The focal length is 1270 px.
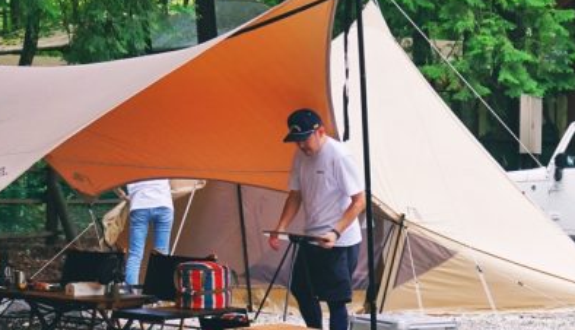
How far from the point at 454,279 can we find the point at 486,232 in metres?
1.13

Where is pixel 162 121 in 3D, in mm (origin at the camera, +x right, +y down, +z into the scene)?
(-974, -336, 9928)

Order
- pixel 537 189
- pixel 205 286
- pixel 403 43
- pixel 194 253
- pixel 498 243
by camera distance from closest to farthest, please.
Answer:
pixel 205 286
pixel 498 243
pixel 194 253
pixel 537 189
pixel 403 43

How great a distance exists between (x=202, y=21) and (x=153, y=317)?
12.2 metres

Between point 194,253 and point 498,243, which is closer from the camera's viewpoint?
point 498,243

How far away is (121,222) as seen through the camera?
13493 mm

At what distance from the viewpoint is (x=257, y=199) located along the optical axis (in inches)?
476

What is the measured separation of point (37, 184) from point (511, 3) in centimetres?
777

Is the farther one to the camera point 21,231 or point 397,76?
point 21,231

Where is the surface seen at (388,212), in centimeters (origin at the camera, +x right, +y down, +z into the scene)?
(84, 39, 1044)

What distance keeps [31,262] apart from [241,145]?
21.9ft

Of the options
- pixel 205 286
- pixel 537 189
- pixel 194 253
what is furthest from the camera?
pixel 537 189

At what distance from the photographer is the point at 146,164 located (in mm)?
10414

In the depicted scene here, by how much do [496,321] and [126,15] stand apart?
6349mm

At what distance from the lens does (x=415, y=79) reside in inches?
429

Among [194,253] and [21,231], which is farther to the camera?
[21,231]

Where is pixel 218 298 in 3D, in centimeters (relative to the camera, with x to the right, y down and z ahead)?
(-47, 90, 855)

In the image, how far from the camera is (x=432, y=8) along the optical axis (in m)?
19.1

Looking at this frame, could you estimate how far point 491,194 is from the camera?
1049 centimetres

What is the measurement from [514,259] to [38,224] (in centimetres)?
856

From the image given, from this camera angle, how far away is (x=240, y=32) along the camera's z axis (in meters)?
8.14

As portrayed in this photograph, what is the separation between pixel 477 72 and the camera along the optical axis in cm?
1928

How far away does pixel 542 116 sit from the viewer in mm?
27174
